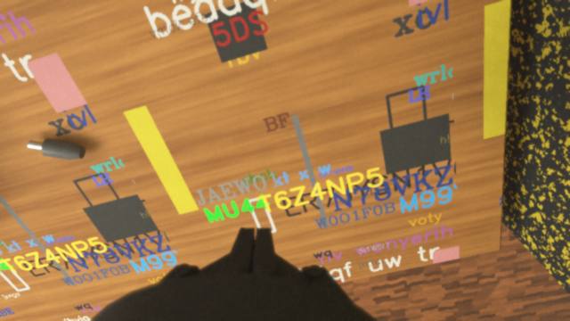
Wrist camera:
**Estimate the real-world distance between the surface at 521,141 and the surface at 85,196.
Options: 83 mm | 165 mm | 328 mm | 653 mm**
328 mm

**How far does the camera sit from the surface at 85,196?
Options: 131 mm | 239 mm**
239 mm

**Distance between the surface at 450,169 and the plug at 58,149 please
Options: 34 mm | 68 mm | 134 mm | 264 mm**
264 mm

